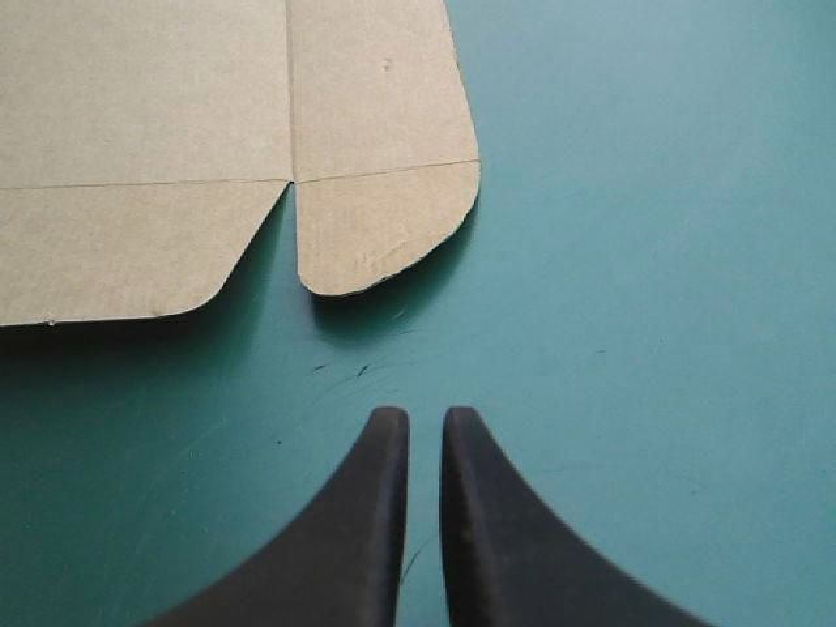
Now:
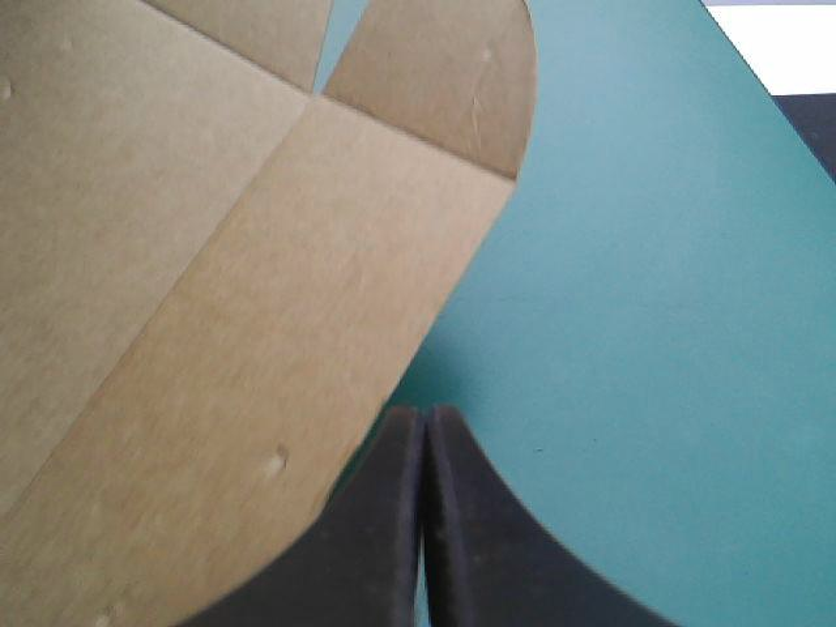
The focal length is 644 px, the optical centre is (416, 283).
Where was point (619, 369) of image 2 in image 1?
[689, 268]
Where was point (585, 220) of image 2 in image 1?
[652, 112]
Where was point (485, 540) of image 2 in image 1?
on the gripper
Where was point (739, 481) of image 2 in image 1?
[820, 381]
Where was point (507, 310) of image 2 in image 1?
[566, 210]
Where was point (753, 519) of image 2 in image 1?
[833, 419]
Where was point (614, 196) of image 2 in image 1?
[684, 85]
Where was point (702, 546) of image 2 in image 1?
[777, 447]
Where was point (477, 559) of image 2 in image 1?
on the gripper
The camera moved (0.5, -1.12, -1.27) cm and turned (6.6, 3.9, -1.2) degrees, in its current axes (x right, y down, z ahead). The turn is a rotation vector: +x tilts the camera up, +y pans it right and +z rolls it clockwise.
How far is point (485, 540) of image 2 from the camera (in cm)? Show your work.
Same point in image 1: it moves with the camera, so can't triangulate
Depth by eye ≈ 7.6 cm
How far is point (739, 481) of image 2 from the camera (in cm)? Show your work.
Same point in image 1: (820, 381)
Lens distortion: small
Corrected for the turn = (820, 381) rotated by (-6.6, -3.9, 1.2) degrees = (767, 461)
Disparity in x = 767 − 739 = 28 px
Pixels from centre = 767 − 416 = 351 px
Depth = (focal length × move right − pixels from centre × move ahead) ÷ disparity = (644 × 0.5 − 351 × (-1.27)) ÷ 28 = (322 − (-445.77)) ÷ 28 = 767.77 ÷ 28 = 27.4 cm
